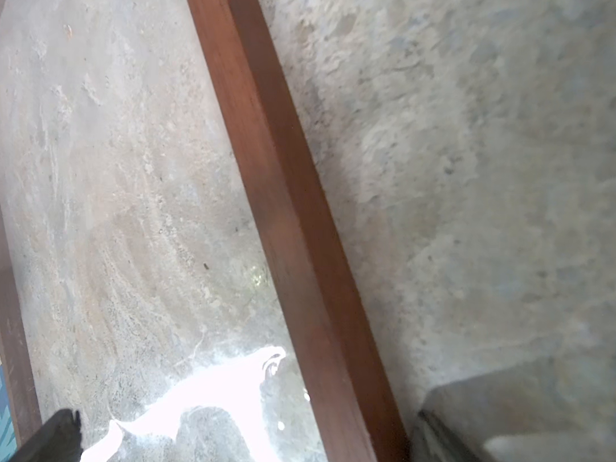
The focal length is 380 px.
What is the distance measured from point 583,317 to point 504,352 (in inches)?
0.63

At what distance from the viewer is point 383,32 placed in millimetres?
97

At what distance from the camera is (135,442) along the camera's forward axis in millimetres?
193

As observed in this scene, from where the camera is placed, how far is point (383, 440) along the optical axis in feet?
0.332

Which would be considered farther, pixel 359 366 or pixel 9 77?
pixel 9 77

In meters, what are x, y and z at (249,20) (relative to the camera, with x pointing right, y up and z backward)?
(-0.018, 0.060, -0.113)

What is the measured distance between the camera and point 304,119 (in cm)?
11.3

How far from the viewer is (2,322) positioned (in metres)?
0.298

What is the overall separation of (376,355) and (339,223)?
34 mm

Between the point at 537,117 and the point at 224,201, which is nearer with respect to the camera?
the point at 537,117

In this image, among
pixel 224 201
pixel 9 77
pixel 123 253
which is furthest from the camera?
pixel 9 77

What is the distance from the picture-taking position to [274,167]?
10.7cm

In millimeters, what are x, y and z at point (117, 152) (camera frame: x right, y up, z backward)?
(-95, 36, -176)

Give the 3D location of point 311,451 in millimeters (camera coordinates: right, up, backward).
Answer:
(0, -65, -125)

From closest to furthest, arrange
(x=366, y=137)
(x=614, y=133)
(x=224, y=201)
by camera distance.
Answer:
1. (x=614, y=133)
2. (x=366, y=137)
3. (x=224, y=201)

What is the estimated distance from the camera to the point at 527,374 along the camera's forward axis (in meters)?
0.089

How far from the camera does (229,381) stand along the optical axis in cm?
14.4

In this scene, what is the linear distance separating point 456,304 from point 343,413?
38 mm

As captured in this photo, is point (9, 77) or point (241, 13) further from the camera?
point (9, 77)

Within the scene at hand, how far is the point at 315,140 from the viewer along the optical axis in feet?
0.365

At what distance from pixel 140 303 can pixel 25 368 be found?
0.207 meters

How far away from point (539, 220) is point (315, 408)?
0.226 ft
